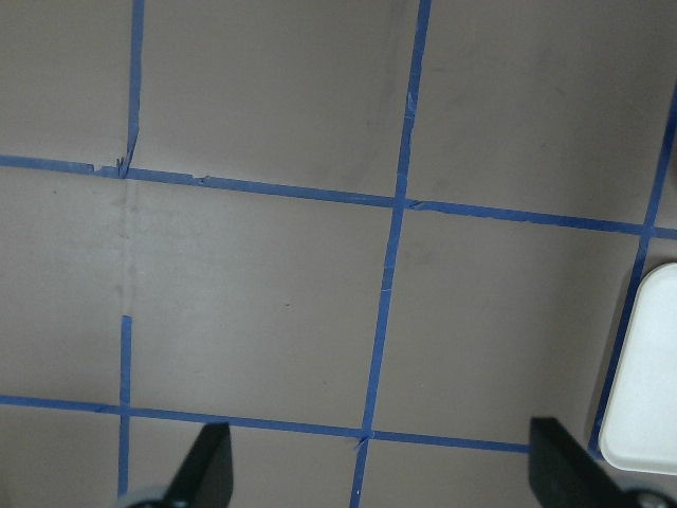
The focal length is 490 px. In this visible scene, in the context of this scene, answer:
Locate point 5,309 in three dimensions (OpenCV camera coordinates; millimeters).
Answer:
(-325, 54, 475)

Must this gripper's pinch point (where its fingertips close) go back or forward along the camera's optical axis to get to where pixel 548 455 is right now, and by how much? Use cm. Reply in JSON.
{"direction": "back", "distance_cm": 2.9}

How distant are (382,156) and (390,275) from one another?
113 mm

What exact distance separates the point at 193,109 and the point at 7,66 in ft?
0.540

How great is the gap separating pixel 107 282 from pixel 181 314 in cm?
7.6

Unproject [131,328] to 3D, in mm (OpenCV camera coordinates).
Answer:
(-204, 73, 480)

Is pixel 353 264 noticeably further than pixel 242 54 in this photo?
Yes

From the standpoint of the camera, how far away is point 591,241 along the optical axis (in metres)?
0.468

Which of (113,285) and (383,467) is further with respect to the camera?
(383,467)

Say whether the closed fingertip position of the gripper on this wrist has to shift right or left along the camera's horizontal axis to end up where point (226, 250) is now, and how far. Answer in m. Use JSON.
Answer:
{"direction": "left", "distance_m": 0.119}

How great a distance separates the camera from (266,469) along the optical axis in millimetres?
516

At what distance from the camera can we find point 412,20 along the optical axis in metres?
0.424

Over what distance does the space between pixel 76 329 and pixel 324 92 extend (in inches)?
12.95

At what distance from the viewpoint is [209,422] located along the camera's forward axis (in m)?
0.503

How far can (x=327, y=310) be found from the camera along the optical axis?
0.479 metres

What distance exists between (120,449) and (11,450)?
114 mm

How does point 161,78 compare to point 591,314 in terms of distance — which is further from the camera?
point 591,314

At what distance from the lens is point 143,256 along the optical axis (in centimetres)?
46.5

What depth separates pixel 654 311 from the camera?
481 millimetres

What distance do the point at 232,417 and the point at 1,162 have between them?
32.4cm

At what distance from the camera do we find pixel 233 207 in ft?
1.497

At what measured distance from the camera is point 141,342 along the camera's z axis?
0.484 metres

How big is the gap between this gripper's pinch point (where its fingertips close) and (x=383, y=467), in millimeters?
395

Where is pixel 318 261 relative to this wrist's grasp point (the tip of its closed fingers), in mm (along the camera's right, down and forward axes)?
(-33, -50, 308)

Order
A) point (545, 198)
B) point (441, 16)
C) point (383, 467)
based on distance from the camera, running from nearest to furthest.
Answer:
point (441, 16) → point (545, 198) → point (383, 467)

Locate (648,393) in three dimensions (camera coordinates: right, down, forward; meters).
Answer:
(0.315, 0.142, 0.501)

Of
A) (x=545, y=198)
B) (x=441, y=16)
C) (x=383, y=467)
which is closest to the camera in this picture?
(x=441, y=16)
